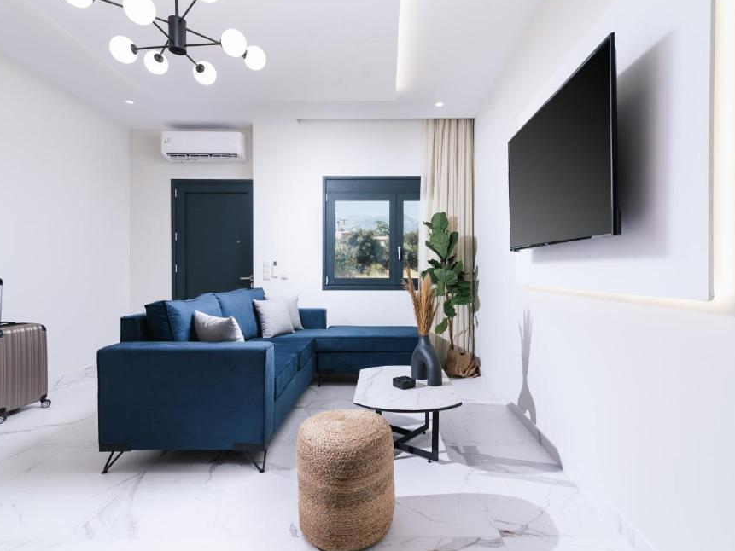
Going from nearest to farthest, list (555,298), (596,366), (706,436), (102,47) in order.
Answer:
(706,436)
(596,366)
(555,298)
(102,47)

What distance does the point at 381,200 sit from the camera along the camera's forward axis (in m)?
4.78

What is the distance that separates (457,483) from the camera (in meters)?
2.04

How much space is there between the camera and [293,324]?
13.7 feet

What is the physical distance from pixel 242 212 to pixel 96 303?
1874 mm

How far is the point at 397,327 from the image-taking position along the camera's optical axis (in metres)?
4.32

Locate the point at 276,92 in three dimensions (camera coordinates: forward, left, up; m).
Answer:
(3.67, 0.84, 1.67)

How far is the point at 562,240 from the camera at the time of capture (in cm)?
195

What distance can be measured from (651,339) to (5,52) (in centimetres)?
464

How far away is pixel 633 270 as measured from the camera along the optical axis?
154 cm

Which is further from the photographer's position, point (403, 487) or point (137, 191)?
point (137, 191)

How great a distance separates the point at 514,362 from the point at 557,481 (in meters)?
1.15

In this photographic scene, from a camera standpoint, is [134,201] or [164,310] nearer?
[164,310]

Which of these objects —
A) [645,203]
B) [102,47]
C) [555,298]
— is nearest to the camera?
[645,203]

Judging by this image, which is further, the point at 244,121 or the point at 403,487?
the point at 244,121

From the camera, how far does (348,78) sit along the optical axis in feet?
11.0

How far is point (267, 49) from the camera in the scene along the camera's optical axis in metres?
2.91

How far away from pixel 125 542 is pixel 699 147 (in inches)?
95.4

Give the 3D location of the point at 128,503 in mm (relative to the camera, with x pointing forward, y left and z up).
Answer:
(1831, 1097, -1046)

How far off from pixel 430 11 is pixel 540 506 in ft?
9.56

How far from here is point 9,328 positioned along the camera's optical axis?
293 cm

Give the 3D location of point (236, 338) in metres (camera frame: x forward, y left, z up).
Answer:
(2.54, 0.83, -0.40)

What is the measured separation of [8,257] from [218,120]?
7.89 feet
